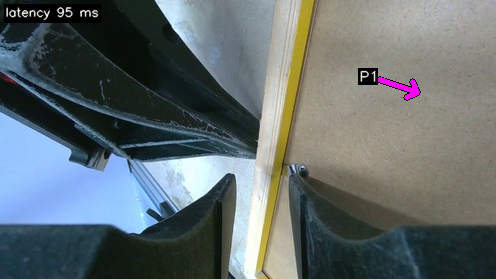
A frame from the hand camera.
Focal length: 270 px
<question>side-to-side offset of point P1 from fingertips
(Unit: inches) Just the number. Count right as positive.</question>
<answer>+2</answer>
